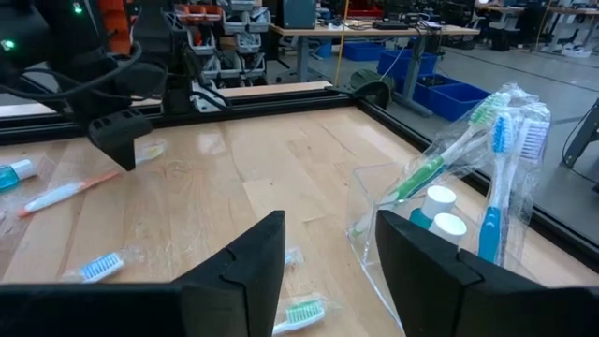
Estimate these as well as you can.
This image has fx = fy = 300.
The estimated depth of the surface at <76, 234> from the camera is 31.5 cm.
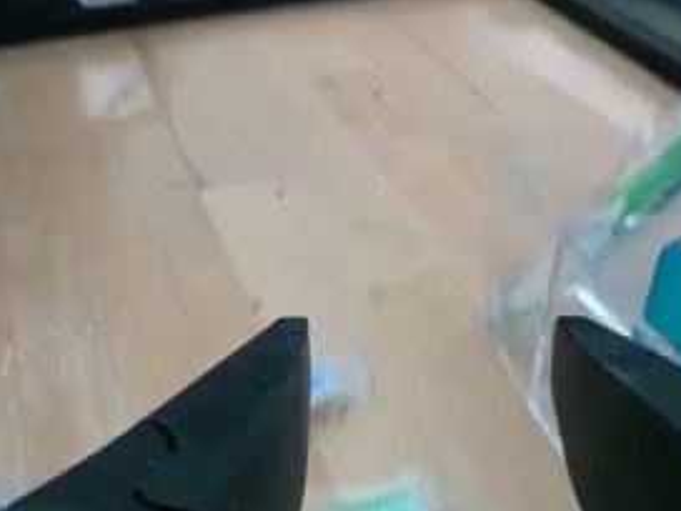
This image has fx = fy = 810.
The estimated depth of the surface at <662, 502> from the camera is 7.7 cm.
